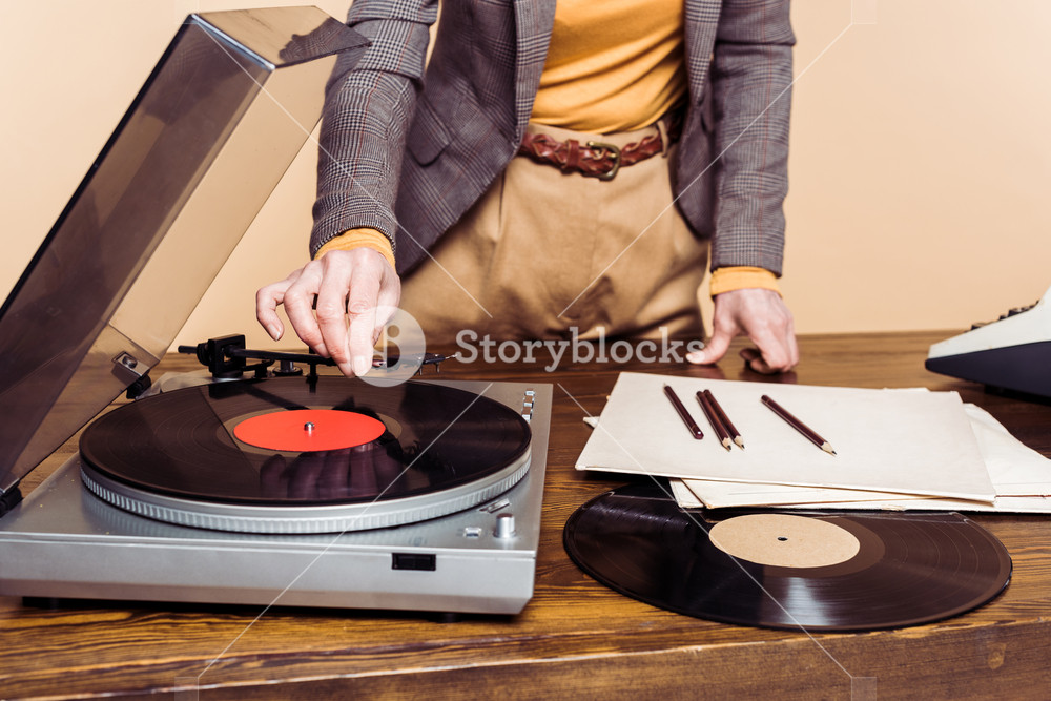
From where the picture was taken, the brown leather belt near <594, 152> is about 138.1 cm away.
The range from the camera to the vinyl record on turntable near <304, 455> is 77.0 cm.
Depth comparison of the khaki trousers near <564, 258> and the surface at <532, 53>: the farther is the khaki trousers near <564, 258>.
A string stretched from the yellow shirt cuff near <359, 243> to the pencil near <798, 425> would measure 42.8 cm.
